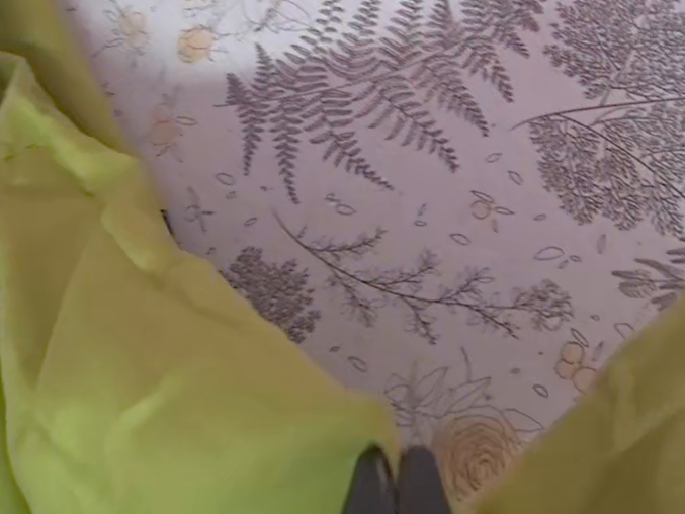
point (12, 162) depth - 11.4 inches.
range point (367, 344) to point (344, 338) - 0.4 inches.
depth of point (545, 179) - 11.0 inches.
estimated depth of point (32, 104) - 11.5 inches.
